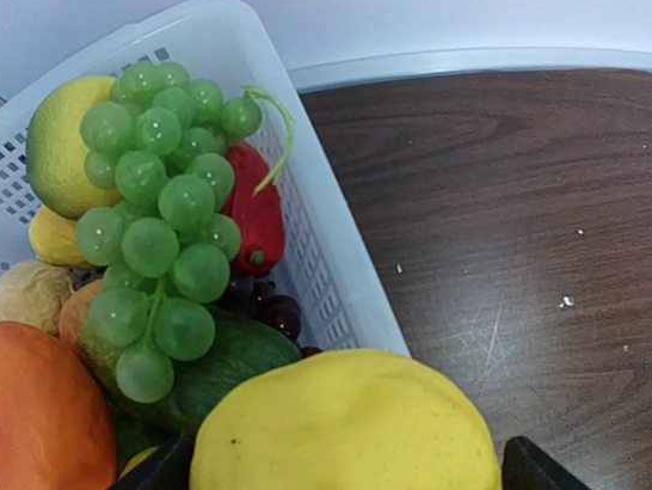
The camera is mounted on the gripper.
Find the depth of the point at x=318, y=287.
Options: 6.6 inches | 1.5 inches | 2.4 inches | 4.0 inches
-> 6.6 inches
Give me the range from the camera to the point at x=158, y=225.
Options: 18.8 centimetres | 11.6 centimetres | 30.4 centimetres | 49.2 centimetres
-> 11.6 centimetres
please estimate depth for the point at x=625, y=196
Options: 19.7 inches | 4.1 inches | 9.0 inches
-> 9.0 inches
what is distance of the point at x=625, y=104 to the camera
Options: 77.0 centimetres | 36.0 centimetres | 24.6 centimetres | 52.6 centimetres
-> 24.6 centimetres
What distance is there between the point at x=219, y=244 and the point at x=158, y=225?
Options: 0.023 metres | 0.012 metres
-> 0.023 metres
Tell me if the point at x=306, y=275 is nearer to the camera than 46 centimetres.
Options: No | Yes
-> Yes
